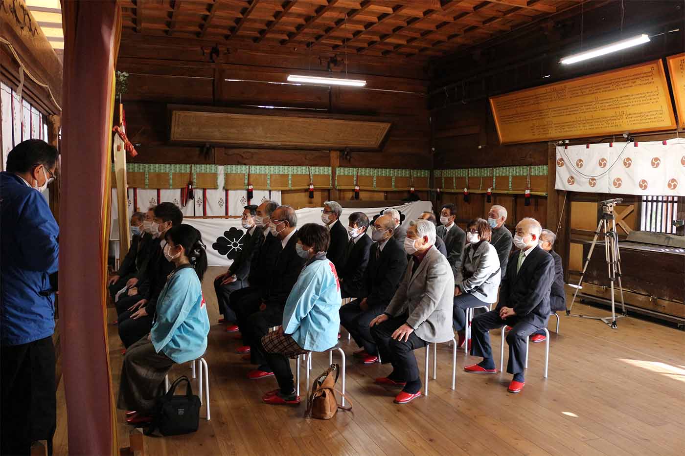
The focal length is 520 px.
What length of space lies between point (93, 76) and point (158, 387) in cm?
253

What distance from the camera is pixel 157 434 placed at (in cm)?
358

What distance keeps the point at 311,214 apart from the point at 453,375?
682 cm

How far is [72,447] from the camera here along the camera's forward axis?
6.38ft

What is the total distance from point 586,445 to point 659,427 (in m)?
0.74

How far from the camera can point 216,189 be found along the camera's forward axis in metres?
11.2

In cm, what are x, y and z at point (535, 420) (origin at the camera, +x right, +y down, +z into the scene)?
(144, 144, 389)

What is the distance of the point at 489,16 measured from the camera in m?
9.12

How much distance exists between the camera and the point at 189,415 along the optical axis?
3592mm

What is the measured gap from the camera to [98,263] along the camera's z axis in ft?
6.28

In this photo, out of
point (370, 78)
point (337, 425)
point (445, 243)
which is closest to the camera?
point (337, 425)

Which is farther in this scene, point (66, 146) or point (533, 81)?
point (533, 81)

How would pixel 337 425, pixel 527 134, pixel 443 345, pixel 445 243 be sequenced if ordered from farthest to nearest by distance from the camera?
pixel 527 134
pixel 445 243
pixel 443 345
pixel 337 425

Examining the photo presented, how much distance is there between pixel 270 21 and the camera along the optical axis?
9703 mm

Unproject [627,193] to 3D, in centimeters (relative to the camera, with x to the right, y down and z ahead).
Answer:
(428, -52, 782)

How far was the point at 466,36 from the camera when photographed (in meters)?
10.4

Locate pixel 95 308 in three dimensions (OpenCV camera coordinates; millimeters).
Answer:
(-917, 299, 1928)

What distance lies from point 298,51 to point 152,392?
926 cm

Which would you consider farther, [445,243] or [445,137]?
[445,137]

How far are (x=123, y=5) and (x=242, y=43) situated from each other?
10.4 feet

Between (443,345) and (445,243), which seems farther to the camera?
(445,243)

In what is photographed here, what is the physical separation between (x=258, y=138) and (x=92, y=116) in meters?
9.43

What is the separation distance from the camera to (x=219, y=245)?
32.7 feet
